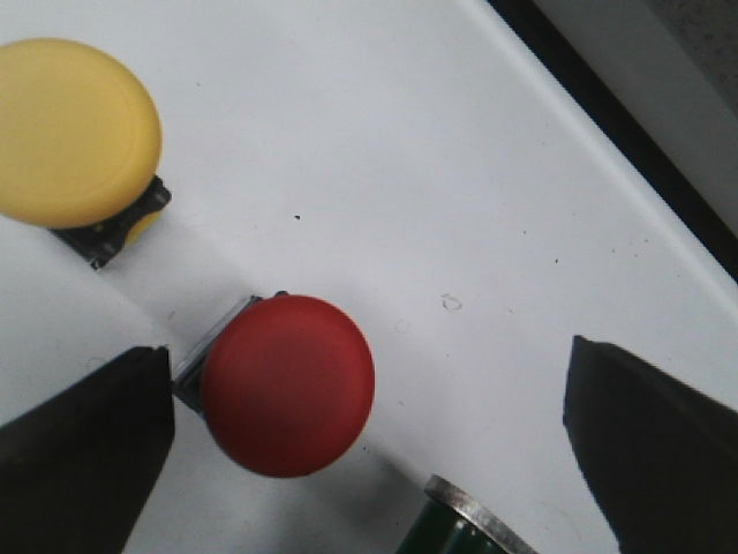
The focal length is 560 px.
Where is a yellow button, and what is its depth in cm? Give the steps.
Location: (81, 132)
Opposite edges: (80, 44), (80, 225)
Apparent size = 225 - 44 = 181 px
Real size ~ 3.7 cm
Distance from the camera = focal length * real size / apparent size = 560 * 3.7 / 181 = 11.4 cm
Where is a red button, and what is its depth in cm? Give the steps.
Location: (288, 375)
Opposite edges: (287, 296), (287, 476)
Apparent size = 476 - 296 = 180 px
Real size ~ 3.8 cm
Distance from the camera = focal length * real size / apparent size = 560 * 3.8 / 180 = 11.8 cm
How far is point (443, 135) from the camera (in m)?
0.236
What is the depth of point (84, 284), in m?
0.177
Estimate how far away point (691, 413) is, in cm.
7.3
